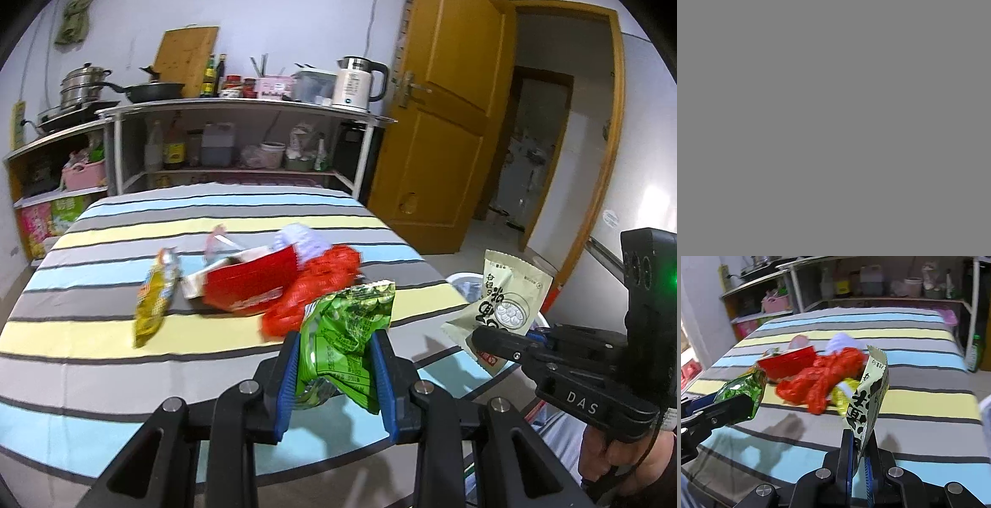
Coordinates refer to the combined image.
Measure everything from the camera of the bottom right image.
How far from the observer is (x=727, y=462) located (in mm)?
192

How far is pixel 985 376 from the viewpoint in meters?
0.909

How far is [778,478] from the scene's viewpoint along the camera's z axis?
170 mm

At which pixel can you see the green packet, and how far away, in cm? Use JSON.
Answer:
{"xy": [743, 390], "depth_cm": 15.3}

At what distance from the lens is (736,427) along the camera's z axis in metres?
0.241

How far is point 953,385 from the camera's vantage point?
22.4cm

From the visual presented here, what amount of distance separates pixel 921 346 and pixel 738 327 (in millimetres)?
1559

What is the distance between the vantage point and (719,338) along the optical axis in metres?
1.329

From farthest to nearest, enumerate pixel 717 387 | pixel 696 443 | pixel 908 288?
pixel 908 288 → pixel 717 387 → pixel 696 443

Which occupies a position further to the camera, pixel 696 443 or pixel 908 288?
pixel 908 288

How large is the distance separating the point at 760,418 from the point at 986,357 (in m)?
1.218

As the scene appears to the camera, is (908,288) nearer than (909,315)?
No

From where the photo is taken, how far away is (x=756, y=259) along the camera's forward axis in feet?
3.562

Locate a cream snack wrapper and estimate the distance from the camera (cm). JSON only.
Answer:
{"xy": [870, 397], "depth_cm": 10.0}

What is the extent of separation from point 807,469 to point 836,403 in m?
0.080

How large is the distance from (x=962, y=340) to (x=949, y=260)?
0.570m

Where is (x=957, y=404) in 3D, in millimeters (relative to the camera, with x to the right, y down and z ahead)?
(147, 26, 197)

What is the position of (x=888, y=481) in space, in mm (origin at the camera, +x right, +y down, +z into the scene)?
(21, 42, 70)

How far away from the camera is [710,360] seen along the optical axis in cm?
129.7
